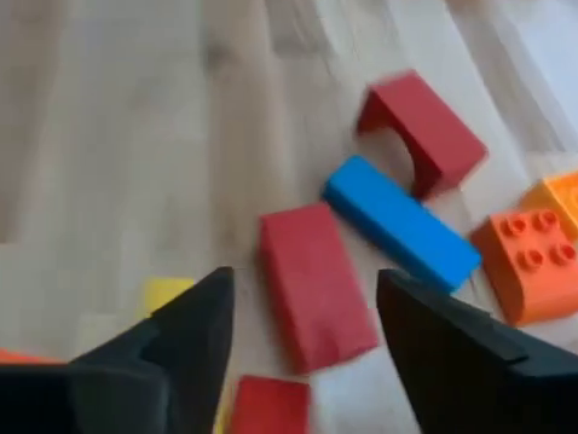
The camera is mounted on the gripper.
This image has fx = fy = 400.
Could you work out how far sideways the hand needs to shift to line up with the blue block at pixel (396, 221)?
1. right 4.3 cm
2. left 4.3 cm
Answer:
1
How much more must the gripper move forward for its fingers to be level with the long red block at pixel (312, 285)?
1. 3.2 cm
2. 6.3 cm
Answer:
1
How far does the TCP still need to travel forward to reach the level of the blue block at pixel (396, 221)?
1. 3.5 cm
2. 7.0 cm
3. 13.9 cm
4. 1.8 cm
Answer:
2
